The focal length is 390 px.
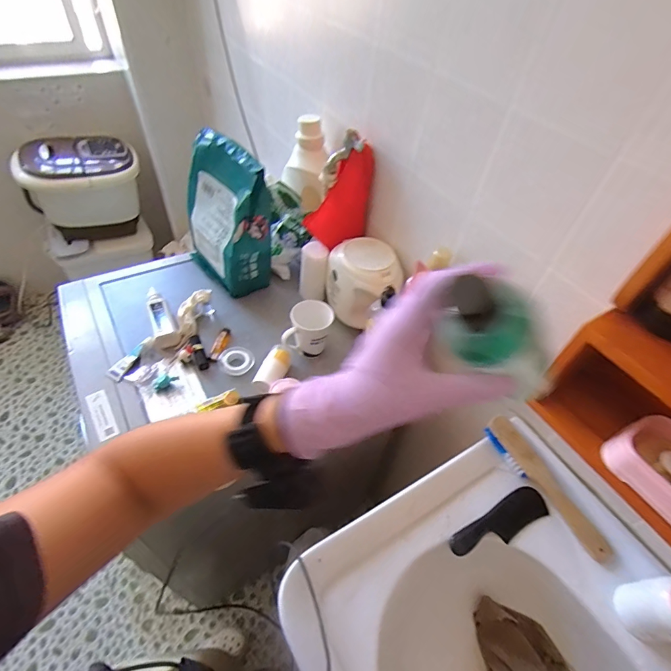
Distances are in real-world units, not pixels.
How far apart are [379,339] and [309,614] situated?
392mm

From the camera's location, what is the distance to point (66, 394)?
1.62 m

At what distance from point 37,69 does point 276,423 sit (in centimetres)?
199.8

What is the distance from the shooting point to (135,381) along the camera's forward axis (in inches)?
28.94

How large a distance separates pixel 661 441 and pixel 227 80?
1.38 meters

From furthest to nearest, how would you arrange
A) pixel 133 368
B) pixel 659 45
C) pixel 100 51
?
pixel 100 51 > pixel 133 368 > pixel 659 45

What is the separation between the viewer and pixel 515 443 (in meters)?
0.63

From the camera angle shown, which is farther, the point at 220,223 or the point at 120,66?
the point at 120,66

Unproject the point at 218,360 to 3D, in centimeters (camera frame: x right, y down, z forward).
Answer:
(-23.4, 4.9, 77.7)

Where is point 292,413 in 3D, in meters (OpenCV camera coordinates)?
(-0.032, 0.058, 0.286)

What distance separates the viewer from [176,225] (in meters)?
1.78

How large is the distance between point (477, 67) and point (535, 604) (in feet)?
2.48

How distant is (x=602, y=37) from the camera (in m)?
0.40

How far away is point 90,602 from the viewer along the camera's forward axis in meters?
1.17

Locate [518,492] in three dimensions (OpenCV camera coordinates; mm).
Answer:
(289, 247, 611)

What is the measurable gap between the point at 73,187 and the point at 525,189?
163.9cm

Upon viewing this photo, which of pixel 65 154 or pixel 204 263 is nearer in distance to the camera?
pixel 204 263

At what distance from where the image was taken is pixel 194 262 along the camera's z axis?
3.232ft

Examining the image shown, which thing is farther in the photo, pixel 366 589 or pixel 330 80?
pixel 330 80

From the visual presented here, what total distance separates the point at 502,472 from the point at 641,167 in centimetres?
46.0

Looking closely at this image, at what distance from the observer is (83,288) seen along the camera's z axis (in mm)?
891

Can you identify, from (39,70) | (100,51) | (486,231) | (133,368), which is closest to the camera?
(486,231)

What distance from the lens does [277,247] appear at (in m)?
0.94
